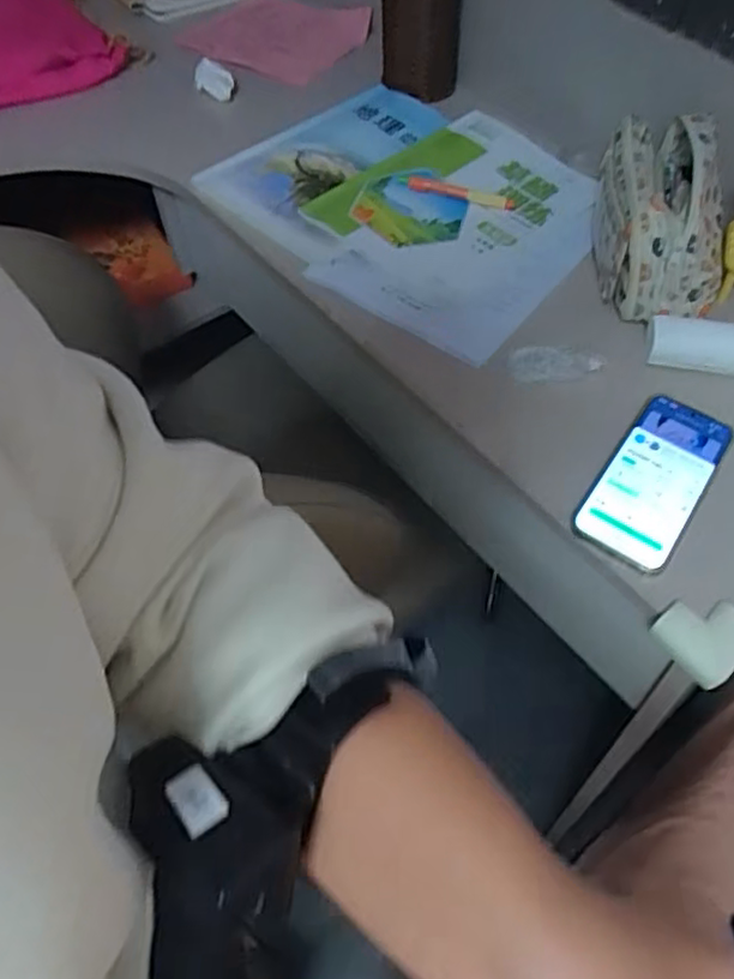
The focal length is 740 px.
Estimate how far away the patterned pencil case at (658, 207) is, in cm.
72.0
